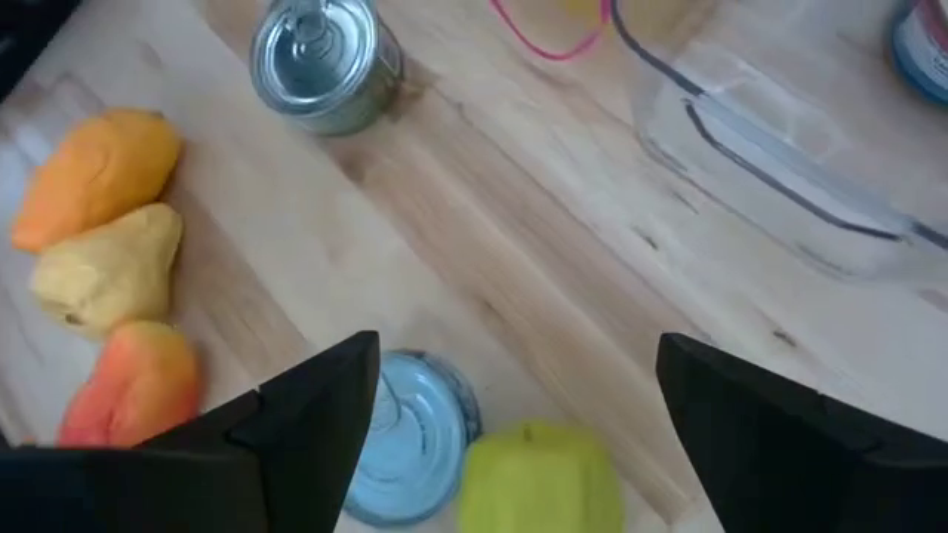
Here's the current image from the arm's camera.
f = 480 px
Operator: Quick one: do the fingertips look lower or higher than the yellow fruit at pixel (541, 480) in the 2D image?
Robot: higher
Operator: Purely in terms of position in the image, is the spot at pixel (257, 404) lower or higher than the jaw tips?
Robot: lower
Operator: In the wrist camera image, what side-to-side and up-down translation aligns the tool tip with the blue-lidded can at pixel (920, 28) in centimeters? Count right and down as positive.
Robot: [+17.5, -7.9]
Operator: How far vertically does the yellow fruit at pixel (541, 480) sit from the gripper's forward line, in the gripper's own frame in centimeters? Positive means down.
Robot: +8.7
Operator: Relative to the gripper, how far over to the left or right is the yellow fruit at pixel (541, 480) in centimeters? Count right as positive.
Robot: +1.6
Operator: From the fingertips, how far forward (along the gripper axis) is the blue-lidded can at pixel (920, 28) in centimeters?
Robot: 12.7
